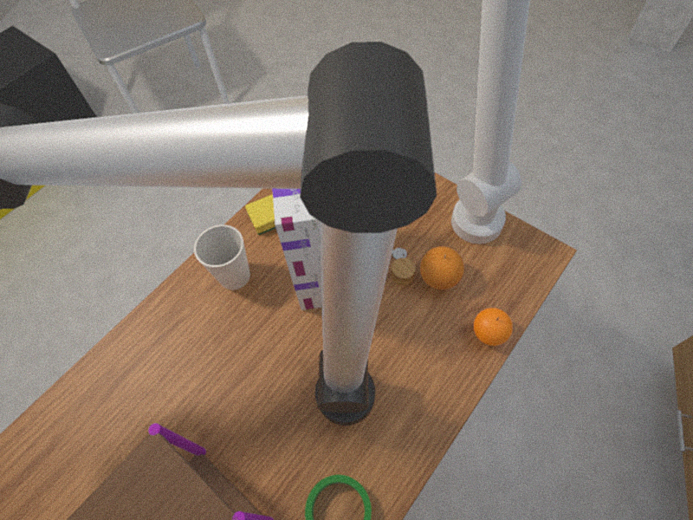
What's the camera depth reading for the cup at (222, 251)? Roughly is fine.
roughly 89 centimeters
Let me know whether the cylinder at (403, 271) is farther from the camera than 200 centimeters. (Y/N)
N
Camera-to-pixel (249, 277) range? Roughly is fine.
roughly 91 centimeters
Estimate the camera's range to pixel (215, 484). Roughly is fine.
roughly 72 centimeters
Is pixel (208, 255) farther from the camera than pixel (191, 246)? (Y/N)
N
Which one's further back, pixel (454, 260) or pixel (249, 33)?
pixel (249, 33)
